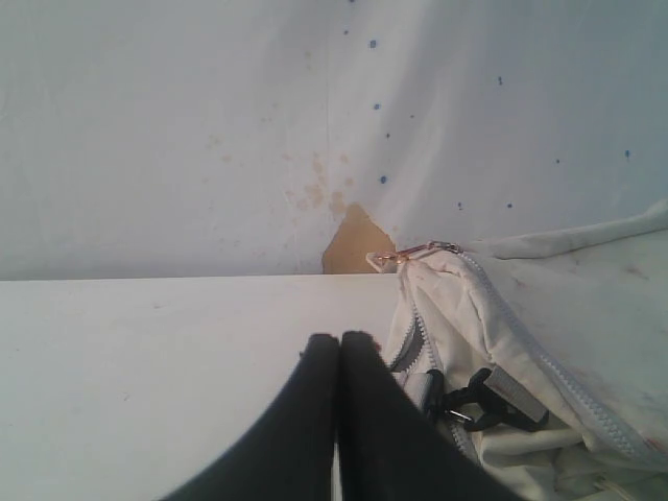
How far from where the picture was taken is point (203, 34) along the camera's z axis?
0.681 meters

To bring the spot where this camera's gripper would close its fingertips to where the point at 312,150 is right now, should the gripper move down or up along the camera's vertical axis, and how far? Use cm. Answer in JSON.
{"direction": "up", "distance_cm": 14.2}

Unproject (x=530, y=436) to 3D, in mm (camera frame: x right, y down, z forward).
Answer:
(120, 127, 314)

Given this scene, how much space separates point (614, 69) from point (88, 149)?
0.729 meters

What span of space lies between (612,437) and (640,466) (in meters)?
0.029

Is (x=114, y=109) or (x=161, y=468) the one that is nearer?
(x=161, y=468)

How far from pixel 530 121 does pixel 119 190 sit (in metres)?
0.597

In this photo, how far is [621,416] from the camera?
0.287 metres

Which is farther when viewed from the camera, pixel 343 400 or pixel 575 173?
pixel 575 173

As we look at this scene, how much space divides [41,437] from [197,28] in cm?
50.5

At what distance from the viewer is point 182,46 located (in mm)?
688

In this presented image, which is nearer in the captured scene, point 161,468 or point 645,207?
point 161,468

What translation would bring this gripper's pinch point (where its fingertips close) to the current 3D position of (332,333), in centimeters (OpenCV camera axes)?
(-0.2, 9.1, 47.7)

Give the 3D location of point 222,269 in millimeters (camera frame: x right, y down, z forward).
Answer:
(-173, 67, 813)

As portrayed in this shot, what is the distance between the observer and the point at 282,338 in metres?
0.593

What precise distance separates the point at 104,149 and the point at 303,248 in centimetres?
32.1

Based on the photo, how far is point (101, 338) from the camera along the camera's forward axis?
0.606 metres

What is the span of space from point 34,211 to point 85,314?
8.78 inches

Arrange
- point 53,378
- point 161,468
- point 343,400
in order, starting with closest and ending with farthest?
point 343,400 → point 161,468 → point 53,378

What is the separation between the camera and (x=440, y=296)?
0.356 metres

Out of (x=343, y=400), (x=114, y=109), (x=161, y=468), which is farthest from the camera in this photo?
(x=114, y=109)

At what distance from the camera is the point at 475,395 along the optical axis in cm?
33.2

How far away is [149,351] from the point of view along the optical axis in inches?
22.73

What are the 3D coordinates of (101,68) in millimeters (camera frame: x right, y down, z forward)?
(-311, -215, 700)

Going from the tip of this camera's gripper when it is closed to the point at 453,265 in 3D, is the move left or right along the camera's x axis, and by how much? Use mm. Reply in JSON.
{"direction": "right", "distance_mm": 84}

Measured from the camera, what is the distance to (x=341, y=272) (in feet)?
2.601

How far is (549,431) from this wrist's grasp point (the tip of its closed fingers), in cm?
24.8
